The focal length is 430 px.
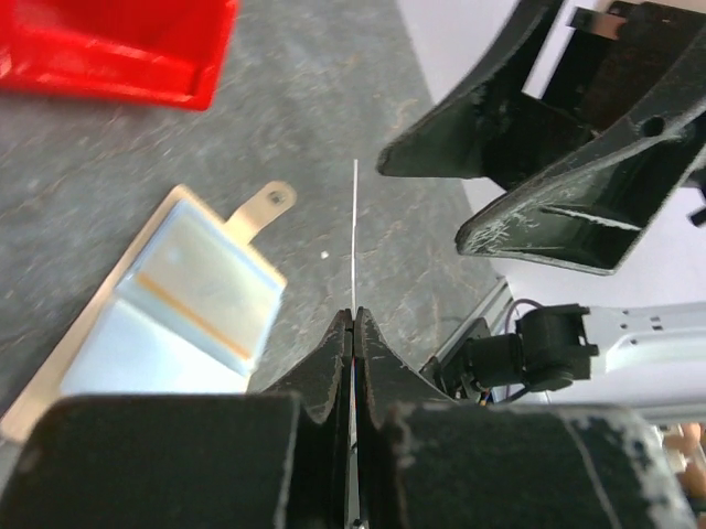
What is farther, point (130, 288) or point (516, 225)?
point (130, 288)

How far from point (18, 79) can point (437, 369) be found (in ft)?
1.415

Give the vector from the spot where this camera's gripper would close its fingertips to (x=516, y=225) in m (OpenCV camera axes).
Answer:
(0.063, -0.035, 0.018)

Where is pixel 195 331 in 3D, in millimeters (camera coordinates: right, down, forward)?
(-94, 38, 248)

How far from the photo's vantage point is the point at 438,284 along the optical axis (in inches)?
22.10

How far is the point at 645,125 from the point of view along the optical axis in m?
0.156

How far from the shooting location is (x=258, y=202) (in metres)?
0.316

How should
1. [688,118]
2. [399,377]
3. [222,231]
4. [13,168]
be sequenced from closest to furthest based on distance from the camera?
[399,377]
[688,118]
[13,168]
[222,231]

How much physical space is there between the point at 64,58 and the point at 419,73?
64.4 centimetres

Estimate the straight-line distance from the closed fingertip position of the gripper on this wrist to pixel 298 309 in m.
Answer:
0.190

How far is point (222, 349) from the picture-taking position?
0.258 metres

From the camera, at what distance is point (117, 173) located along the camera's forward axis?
24.3cm

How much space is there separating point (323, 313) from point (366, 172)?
0.196 metres

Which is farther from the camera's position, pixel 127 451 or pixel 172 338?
pixel 172 338

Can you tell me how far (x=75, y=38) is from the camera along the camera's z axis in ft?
0.634

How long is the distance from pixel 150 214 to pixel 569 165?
0.222 meters

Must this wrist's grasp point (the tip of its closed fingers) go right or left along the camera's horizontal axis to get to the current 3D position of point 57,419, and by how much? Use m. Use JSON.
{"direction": "left", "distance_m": 0.022}

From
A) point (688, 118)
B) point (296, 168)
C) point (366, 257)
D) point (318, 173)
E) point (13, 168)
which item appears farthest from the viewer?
point (366, 257)

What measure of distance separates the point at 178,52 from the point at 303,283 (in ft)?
0.595

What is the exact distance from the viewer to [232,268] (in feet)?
0.917

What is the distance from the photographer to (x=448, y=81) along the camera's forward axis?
76.5 centimetres

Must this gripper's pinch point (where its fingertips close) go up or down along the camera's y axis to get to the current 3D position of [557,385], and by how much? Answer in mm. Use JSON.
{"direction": "down", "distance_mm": 110}

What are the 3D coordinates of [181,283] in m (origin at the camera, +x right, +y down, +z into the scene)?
(-0.102, 0.010, 0.247)

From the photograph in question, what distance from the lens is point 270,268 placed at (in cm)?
31.6

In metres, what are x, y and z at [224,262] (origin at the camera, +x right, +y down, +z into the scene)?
(-0.086, -0.002, 0.275)

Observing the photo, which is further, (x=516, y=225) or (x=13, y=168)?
(x=13, y=168)

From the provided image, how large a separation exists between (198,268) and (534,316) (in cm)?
38.4
